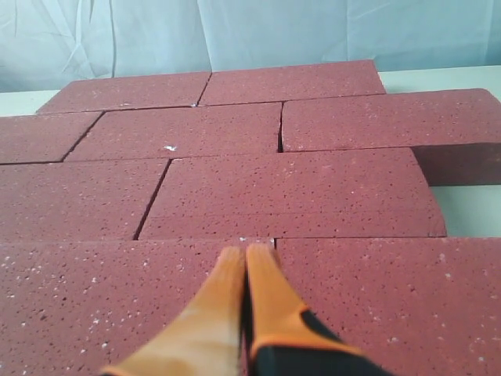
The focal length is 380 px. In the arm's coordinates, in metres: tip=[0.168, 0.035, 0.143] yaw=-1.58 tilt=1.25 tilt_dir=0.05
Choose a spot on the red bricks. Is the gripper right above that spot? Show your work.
Red bricks: at (290, 192)
Spot straight below the gripper: below the picture
Gap right in the picture ≈ 0.018 m
Gap up in the picture ≈ 0.175 m
Picture right, in the arm's axes = (cos(yaw), sin(yaw)) = (cos(-1.58), sin(-1.58)) = (-0.009, -1.000)
Picture up, in the arm's axes = (-sin(yaw), cos(yaw)) = (1.000, -0.009)
Move = gap right × picture right + gap up × picture up = 0.018 × (-0.009, -1.000) + 0.175 × (1.000, -0.009) = (0.175, -0.020) m
Goal = tip + move = (0.168, 0.035) + (0.175, -0.020) = (0.343, 0.015) m
Length of the move = √(0.175² + (-0.020)²) = 0.176 m
Lined up (within 0.02 m)? 0.176 ≥ 0.02, so no
